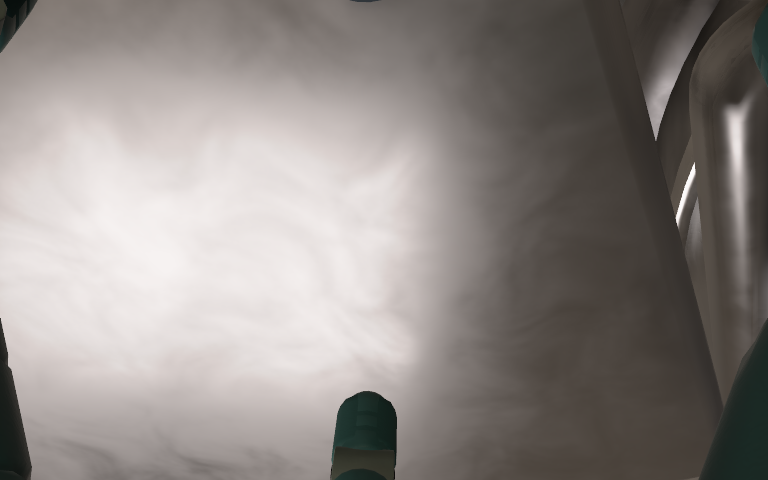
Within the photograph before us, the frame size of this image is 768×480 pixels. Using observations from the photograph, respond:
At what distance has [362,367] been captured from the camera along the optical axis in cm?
37.2

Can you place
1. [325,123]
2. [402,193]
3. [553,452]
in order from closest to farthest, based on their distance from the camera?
[325,123]
[402,193]
[553,452]

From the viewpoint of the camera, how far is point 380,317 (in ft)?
1.13

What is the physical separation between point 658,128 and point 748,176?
471mm

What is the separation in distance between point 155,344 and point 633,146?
28.3 centimetres

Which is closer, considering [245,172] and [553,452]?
[245,172]

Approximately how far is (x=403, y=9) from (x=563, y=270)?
15.7cm

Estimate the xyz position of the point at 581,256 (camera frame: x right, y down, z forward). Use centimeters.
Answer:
(9.9, 0.8, 30.9)

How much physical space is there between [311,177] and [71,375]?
8.83 inches

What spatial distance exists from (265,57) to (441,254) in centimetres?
12.9

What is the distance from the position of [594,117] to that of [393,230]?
10.6 centimetres

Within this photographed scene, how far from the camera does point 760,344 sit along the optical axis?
6.4 centimetres

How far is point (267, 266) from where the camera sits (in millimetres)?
322

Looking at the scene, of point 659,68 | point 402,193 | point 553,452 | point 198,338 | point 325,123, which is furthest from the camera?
point 659,68

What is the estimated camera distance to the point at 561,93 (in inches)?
9.99

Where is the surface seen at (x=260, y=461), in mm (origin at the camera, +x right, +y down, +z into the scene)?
(-89, 160, 444)

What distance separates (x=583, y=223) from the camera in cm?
29.6

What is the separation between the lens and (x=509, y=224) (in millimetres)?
298

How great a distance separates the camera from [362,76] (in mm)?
252

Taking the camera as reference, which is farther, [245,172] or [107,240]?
[107,240]

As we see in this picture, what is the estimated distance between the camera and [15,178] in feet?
0.96

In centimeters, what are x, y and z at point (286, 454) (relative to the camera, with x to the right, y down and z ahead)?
(-6.9, 15.2, 43.7)
